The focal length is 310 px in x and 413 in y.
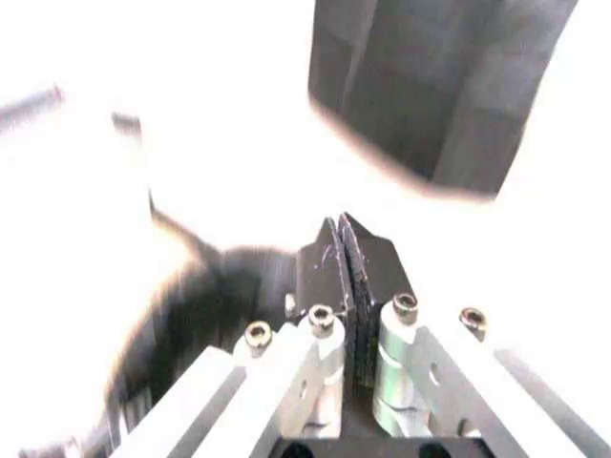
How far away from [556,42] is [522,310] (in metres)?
0.295

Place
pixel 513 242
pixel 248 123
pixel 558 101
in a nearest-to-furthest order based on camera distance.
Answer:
1. pixel 558 101
2. pixel 513 242
3. pixel 248 123

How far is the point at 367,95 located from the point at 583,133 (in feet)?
0.832

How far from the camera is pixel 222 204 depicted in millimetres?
706

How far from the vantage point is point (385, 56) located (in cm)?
38.5

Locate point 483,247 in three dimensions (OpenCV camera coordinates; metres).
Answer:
(0.269, 0.017, 0.459)

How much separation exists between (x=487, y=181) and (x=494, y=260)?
117mm

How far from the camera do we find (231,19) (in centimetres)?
51.2

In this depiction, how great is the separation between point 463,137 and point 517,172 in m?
0.090

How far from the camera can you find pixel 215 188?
2.283 feet

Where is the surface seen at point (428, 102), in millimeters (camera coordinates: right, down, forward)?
(156, -121, 383)

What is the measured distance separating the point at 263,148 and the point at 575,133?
0.459 metres

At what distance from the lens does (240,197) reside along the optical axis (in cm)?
67.0

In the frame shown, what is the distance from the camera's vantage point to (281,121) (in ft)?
1.790

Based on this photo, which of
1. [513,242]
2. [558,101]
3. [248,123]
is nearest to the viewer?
[558,101]

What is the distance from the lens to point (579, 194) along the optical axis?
38.1cm

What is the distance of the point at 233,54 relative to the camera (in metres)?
0.537

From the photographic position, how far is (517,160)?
15.67 inches

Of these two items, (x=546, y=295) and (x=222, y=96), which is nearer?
(x=546, y=295)

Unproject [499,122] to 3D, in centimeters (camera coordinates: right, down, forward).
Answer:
(23.3, -9.7, 36.3)

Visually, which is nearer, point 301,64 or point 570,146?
point 570,146

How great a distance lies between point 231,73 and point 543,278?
0.555 m

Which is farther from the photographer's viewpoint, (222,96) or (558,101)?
(222,96)
